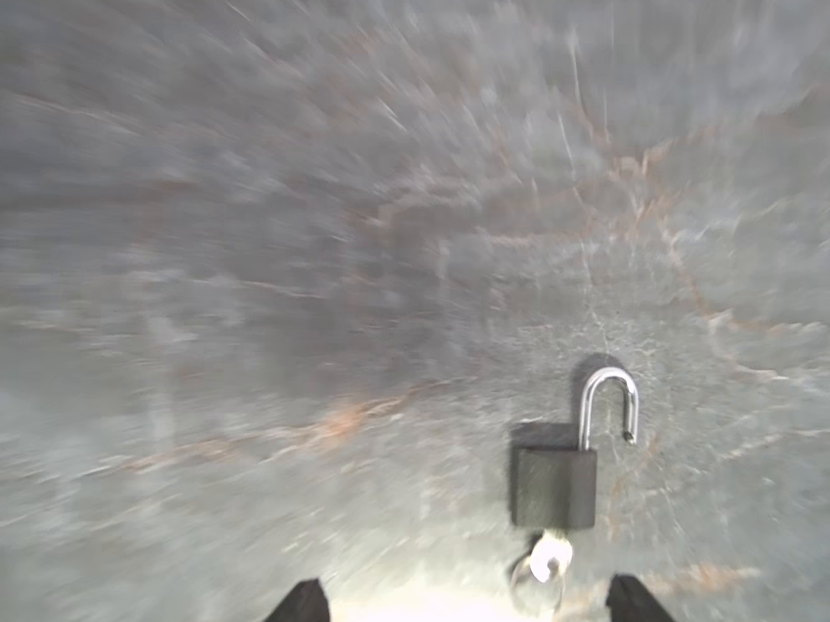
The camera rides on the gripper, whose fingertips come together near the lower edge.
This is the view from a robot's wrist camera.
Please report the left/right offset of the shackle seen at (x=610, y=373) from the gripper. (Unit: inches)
Right 2.5 in
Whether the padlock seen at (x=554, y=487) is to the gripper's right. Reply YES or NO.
YES
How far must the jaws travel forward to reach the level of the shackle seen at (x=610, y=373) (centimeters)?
Roughly 9.0 cm
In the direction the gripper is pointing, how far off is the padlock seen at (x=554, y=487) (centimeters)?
Roughly 6.3 cm
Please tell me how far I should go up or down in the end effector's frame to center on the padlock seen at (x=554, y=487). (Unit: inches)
Down 1.0 in
